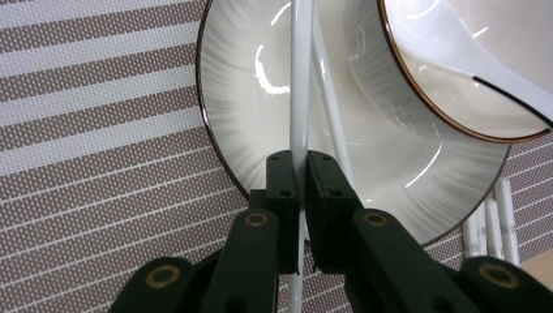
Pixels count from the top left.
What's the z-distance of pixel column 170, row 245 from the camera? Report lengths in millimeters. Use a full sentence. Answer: Pixel column 170, row 245 has a depth from the camera of 151 mm.
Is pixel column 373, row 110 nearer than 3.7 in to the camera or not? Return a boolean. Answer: false
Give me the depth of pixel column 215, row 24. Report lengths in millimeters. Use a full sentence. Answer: The estimated depth of pixel column 215, row 24 from the camera is 132 mm.
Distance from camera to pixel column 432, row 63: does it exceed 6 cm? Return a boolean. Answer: true
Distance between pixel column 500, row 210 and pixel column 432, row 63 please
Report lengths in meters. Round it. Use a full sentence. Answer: The distance from pixel column 500, row 210 to pixel column 432, row 63 is 0.13 m.
